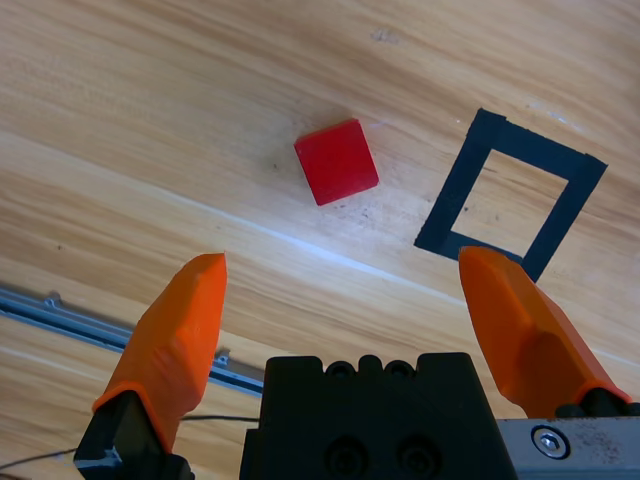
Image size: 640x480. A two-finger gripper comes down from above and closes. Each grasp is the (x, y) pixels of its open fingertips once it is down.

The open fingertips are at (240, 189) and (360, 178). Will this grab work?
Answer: No

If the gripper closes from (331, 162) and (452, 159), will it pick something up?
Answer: No

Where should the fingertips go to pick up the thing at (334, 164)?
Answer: [[291, 175], [380, 141]]

